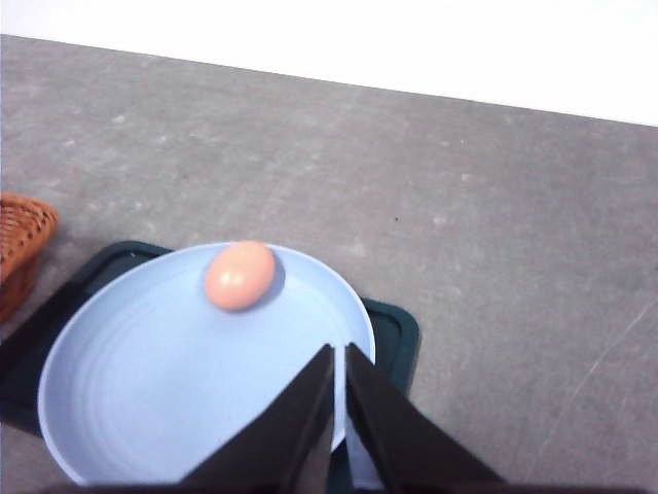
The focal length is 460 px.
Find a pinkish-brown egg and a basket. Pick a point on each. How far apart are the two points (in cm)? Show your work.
Pinkish-brown egg: at (241, 273), depth ≈ 32.5 cm
Basket: at (28, 221), depth ≈ 34.0 cm
Offset in the image plane ≈ 16.2 cm
Depth offset = 34.0 - 32.5 = 1.5 cm
Straight-line distance = √(offset in the image plane² + depth offset²) = √(16.2² + 1.5²) = 16.3 cm
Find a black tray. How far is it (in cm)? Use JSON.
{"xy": [24, 350], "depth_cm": 31.9}
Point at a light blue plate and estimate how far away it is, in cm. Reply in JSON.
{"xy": [156, 375], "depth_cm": 30.3}
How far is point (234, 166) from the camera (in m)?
0.504
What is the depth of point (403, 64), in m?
0.632
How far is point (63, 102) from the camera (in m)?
0.603
